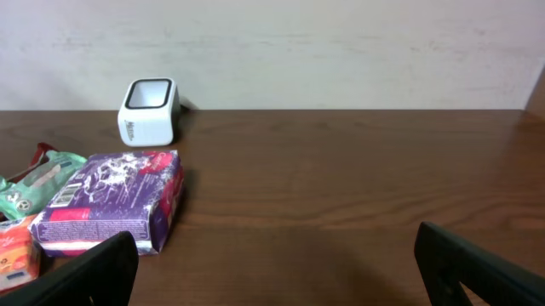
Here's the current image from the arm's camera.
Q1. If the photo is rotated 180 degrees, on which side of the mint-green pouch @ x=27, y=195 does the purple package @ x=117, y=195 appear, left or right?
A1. left

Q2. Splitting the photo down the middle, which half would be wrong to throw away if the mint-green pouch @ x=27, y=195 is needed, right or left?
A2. left

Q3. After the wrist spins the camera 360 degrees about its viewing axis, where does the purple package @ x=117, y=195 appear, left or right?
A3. left

